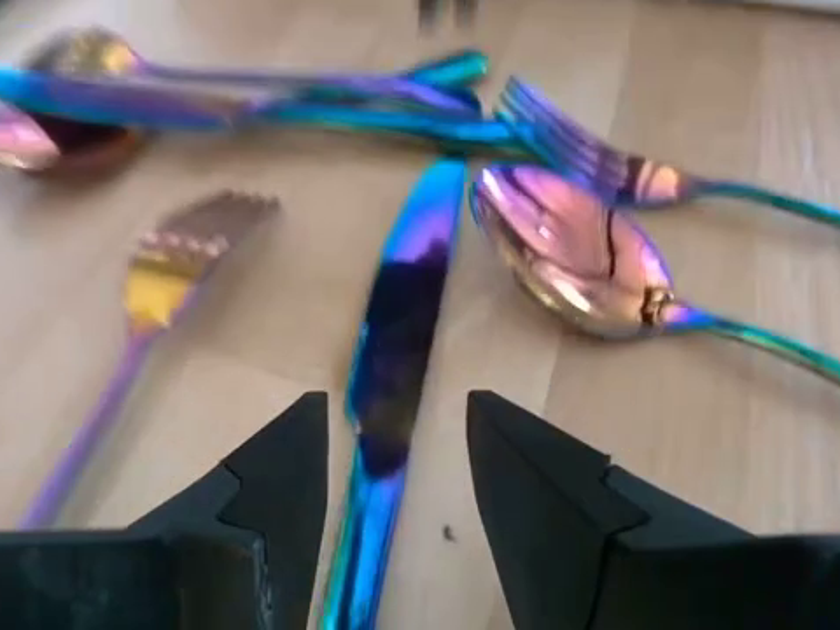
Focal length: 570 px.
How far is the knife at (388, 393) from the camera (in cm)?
13.9
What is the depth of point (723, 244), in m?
0.17
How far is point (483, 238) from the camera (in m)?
0.17
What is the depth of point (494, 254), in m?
0.17
